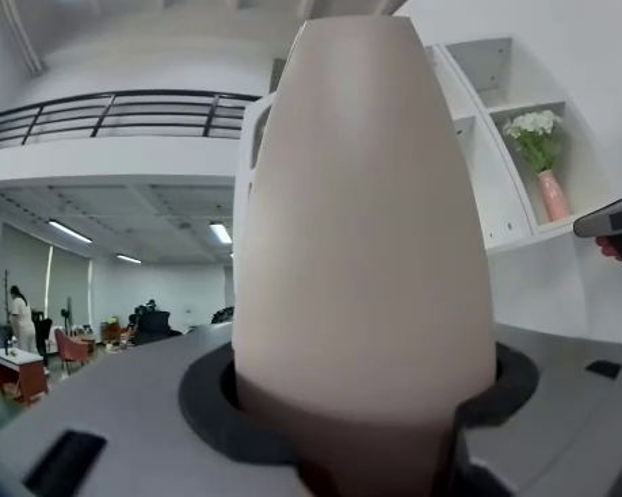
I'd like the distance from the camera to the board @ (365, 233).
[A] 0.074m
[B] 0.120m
A
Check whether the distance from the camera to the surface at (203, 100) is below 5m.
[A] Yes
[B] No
A
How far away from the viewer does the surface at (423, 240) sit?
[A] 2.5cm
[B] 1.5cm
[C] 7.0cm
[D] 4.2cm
C
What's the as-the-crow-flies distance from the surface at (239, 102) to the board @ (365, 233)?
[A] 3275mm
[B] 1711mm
A
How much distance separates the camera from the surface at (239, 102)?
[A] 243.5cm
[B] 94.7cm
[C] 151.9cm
A
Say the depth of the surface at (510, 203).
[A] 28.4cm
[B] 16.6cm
A
